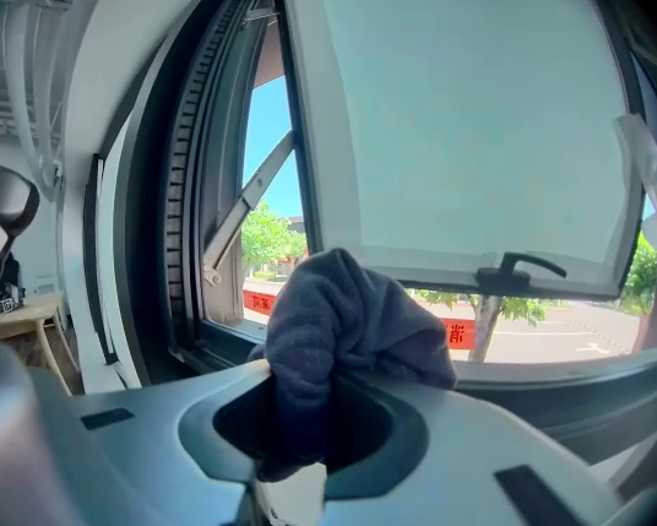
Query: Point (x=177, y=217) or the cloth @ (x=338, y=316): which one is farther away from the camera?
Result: Point (x=177, y=217).
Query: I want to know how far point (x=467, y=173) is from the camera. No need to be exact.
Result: Around 27 centimeters.
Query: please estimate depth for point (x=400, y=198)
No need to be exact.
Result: Around 33 centimeters.
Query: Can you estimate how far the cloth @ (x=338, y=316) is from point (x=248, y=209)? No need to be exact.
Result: Around 20 centimeters.
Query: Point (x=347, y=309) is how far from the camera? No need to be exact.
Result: Around 9 centimeters.
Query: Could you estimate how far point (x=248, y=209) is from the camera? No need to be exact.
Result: Around 23 centimeters.
